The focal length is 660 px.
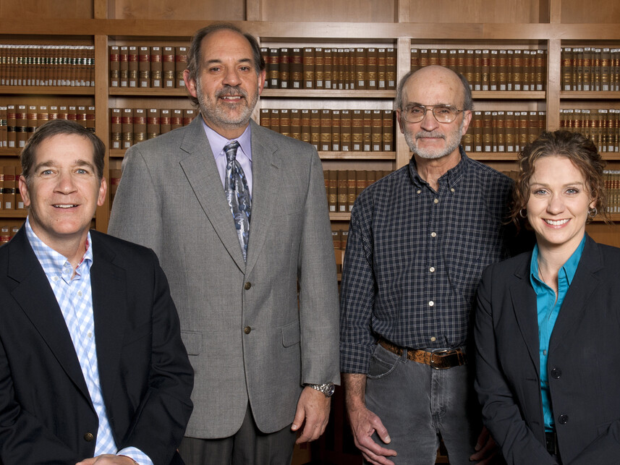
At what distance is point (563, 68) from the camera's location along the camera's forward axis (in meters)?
4.55

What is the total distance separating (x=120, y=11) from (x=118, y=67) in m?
0.59

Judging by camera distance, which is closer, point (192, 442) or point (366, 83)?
point (192, 442)

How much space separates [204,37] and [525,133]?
315 cm

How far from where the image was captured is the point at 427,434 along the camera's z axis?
1.95 metres

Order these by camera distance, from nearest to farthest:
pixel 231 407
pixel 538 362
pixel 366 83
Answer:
1. pixel 538 362
2. pixel 231 407
3. pixel 366 83

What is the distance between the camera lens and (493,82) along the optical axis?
4.54m

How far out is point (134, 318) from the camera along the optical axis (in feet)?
5.33

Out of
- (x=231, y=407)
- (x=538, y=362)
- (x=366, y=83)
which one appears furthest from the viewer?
(x=366, y=83)

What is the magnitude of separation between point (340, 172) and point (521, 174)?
9.85ft

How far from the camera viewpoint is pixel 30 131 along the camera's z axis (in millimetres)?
4655

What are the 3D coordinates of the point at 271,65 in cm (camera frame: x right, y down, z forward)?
(-26, -115, 453)

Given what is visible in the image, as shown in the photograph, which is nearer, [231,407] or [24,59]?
[231,407]

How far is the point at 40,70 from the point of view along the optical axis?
180 inches

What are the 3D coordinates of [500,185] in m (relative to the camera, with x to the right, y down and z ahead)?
(0.59, -0.14, 2.02)

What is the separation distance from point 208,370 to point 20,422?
0.55 m

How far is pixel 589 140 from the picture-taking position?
159 cm

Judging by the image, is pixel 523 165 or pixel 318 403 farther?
pixel 318 403

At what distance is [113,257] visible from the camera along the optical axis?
5.42ft

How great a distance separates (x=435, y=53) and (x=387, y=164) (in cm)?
84

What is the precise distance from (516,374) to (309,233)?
742mm

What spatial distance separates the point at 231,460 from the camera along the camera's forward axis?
194cm

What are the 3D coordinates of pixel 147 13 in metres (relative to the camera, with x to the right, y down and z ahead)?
(-1.19, -1.61, 4.86)
